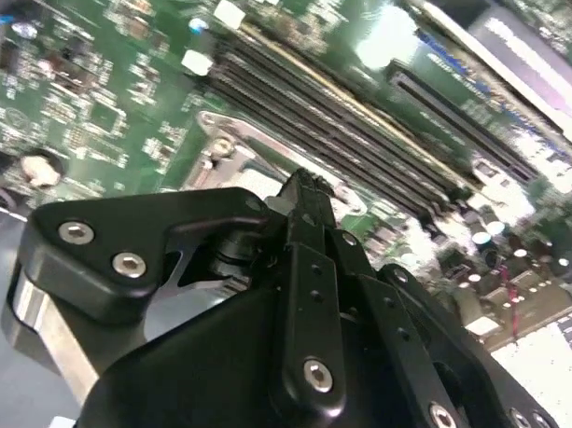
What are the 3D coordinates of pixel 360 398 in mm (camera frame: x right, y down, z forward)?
(14, 35, 70)

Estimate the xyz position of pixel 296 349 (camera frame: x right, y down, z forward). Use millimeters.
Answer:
(2, 24, 66)

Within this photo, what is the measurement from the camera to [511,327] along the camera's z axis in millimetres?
220

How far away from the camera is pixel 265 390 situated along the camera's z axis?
64 mm

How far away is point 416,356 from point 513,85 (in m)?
0.073

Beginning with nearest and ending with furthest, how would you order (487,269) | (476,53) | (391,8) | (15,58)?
(476,53)
(391,8)
(15,58)
(487,269)

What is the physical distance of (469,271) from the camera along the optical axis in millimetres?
223

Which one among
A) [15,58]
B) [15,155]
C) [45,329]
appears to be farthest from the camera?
[15,155]

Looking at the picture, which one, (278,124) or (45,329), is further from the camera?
(278,124)

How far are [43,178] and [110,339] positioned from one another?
0.179m

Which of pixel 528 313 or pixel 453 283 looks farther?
pixel 453 283

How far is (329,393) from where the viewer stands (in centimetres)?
6.1

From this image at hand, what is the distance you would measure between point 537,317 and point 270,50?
0.669 feet

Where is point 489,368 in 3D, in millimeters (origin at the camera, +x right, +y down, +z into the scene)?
(49, 37, 89)

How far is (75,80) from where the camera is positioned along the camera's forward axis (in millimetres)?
164

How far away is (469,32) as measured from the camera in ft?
0.293

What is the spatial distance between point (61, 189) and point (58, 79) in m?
0.078

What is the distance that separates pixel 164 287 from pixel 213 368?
34mm

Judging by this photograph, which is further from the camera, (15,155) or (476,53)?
(15,155)

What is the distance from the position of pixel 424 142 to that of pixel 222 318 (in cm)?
14.6

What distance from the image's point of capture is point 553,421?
0.082 metres

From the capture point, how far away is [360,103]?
0.559 feet

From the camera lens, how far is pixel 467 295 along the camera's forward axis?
0.775ft
